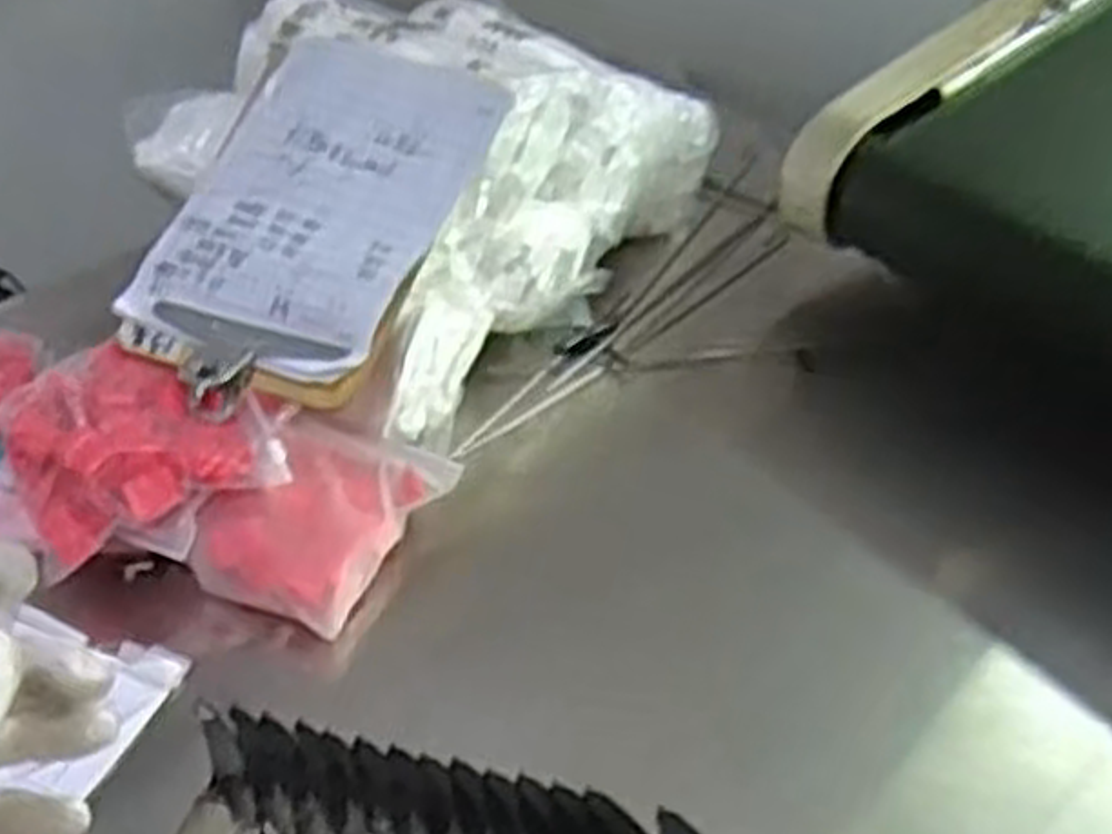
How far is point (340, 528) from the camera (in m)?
0.700
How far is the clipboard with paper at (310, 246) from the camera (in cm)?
74.1
